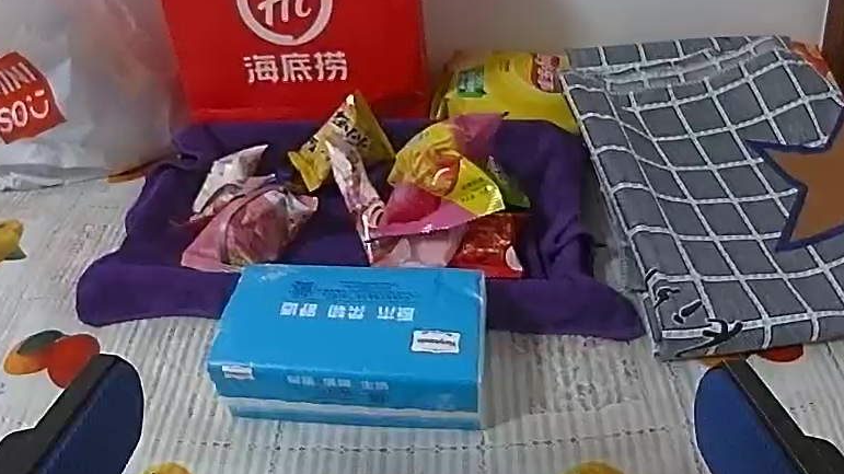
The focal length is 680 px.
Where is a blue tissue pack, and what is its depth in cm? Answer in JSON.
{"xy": [311, 343], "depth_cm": 36.4}
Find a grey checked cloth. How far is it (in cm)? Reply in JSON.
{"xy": [670, 115], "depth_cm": 57.7}
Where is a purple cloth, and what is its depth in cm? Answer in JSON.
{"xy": [141, 278], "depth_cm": 45.2}
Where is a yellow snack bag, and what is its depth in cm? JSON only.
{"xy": [512, 81], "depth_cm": 62.6}
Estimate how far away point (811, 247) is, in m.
0.441
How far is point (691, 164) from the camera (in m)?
0.527
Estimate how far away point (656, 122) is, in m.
0.574
